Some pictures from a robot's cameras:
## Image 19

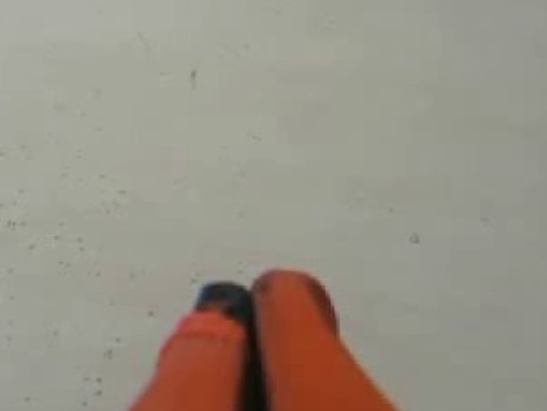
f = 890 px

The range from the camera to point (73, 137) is 0.471 m.
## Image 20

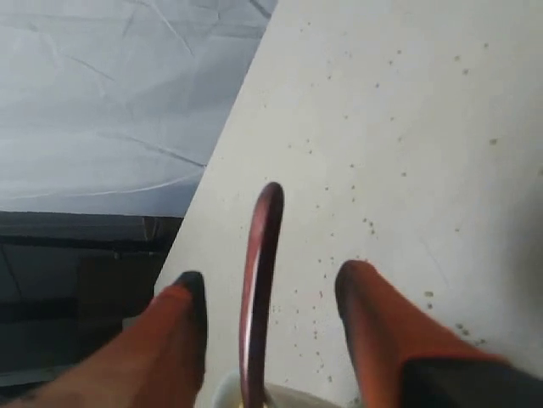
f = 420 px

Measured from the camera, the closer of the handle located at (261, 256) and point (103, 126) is the handle located at (261, 256).
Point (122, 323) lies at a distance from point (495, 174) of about 1.655 m.
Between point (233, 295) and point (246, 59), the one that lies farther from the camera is point (246, 59).
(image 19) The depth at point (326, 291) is 0.388 m.
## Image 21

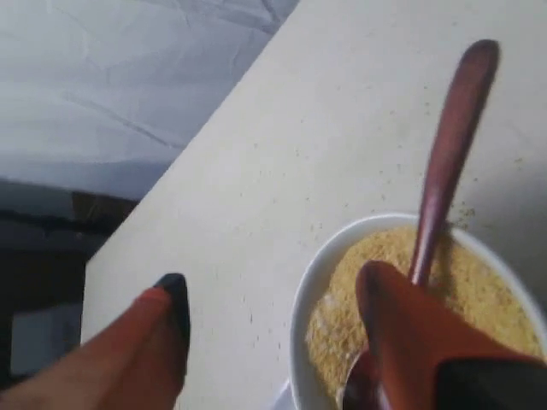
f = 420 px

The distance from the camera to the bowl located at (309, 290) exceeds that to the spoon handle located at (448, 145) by 0.061 m.
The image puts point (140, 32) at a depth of 0.508 m.
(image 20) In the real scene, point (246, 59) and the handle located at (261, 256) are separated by 0.447 m, point to point.
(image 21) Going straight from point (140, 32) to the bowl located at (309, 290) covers 0.419 m.
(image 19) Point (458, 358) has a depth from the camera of 0.365 m.
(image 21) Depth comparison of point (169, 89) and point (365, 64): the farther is point (169, 89).
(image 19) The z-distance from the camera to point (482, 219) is 0.435 m.
